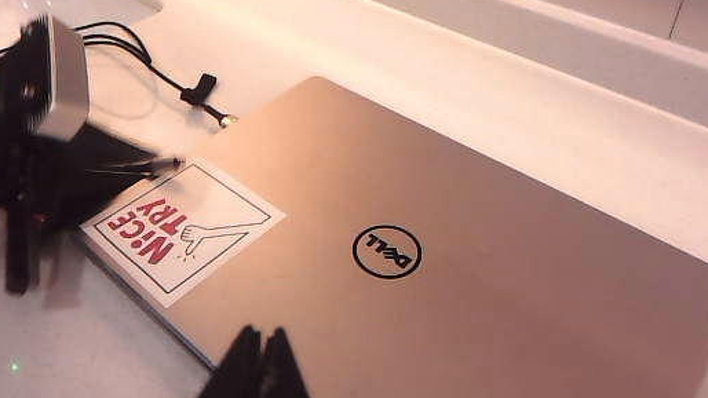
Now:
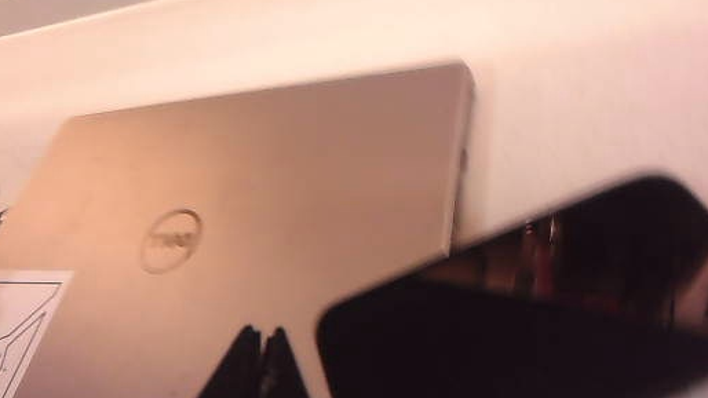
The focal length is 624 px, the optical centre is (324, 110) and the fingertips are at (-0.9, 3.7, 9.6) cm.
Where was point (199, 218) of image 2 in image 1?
[420, 250]
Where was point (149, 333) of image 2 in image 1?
[343, 321]
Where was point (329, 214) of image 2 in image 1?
[555, 336]
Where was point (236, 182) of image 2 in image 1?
[466, 241]
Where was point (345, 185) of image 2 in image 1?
[579, 321]
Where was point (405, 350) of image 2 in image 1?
out of view
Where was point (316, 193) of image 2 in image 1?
[546, 307]
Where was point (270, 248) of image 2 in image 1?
[484, 326]
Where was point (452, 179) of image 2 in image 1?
out of view
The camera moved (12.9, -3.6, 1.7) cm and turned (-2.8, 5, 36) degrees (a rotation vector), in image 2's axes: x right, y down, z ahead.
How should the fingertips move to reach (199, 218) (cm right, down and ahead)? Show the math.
In image 1: (420, 250)
Lens distortion: small
Without the rotation = (420, 250) rotated by (2.8, -5, -36) degrees = (421, 154)
Parallax in x = 421 - 199 = 222 px
Pixels from centre = 421 - 324 = 97 px
Depth = (focal length × move right - pixels from centre × move ahead) / parallax = (624 × 12.9 - 97 × 1.7) / 222 = (8049.6 - 164.9) / 222 = 7884.7 / 222 = 35.5 cm
Right of the camera = (x - centre x) × depth / focal length = (199 - 324) × 35.5 / 624 = -7.1 cm
Down from the camera = (y - centre y) × depth / focal length = (218 - 110) × 35.5 / 624 = 6.1 cm
From the fingertips = (right, down, depth) - fingertips = (-7.1, 6.1, 35.5) - (-0.9, 3.7, 9.6) = (-6.2, 2.4, 25.9) cm
Between the fingers? no
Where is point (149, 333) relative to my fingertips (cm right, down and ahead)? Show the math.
In image 1: (343, 321)
Lens distortion: small
Without the rotation = (343, 321) rotated by (2.8, -5, -36) degrees = (401, 254)
Parallax in x = 401 - 149 = 252 px
Pixels from centre = 401 - 324 = 77 px
Depth = (focal length × move right - pixels from centre × move ahead) / parallax = (624 × 12.9 - 77 × 1.7) / 252 = (8049.6 - 130.9) / 252 = 7918.7 / 252 = 31.4 cm
Right of the camera = (x - centre x) × depth / focal length = (149 - 324) × 31.4 / 624 = -8.8 cm
Down from the camera = (y - centre y) × depth / focal length = (333 - 110) × 31.4 / 624 = 11.2 cm
From the fingertips = (right, down, depth) - fingertips = (-8.8, 11.2, 31.4) - (-0.9, 3.7, 9.6) = (-7.9, 7.5, 21.8) cm
Between the fingers? no
